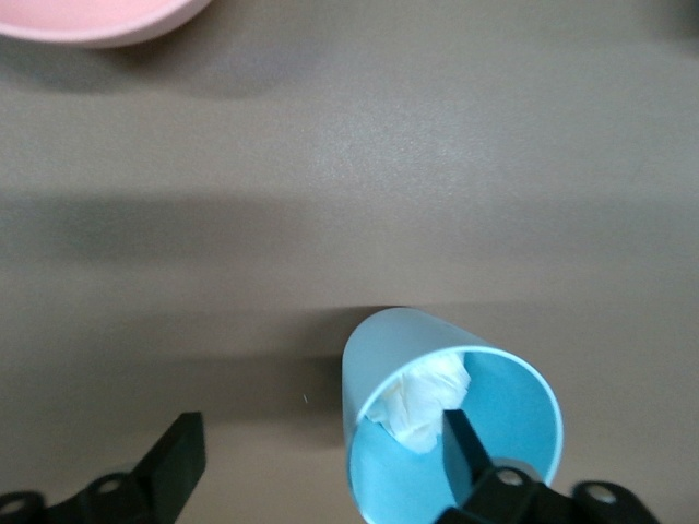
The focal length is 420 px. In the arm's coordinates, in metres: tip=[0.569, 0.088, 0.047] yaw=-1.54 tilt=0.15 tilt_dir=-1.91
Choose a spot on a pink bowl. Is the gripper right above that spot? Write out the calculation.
Pink bowl: pixel (71, 22)
Spot straight below the gripper: (316, 368)
Error right in the picture ≈ -0.084 m
Error up in the picture ≈ 0.146 m
Picture right, in the arm's axes = (cos(yaw), sin(yaw)) = (cos(-1.54), sin(-1.54)) = (0.031, -1.000)
Picture up, in the arm's axes = (-sin(yaw), cos(yaw)) = (1.000, 0.031)
Move = error right × picture right + error up × picture up = -0.084 × (0.031, -1.000) + 0.146 × (1.000, 0.031) = (0.143, 0.089) m
Target = tip + move = (0.569, 0.088) + (0.143, 0.089) = (0.712, 0.177) m
Length of the move = √(0.143² + 0.089²) = 0.168 m
Lined up (within 0.02 m)? 0.168 ≥ 0.02, so no
